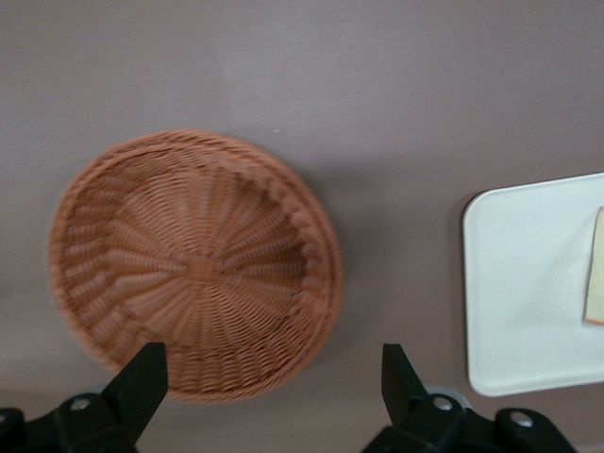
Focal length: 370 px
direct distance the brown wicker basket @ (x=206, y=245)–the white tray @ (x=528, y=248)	36.1 cm
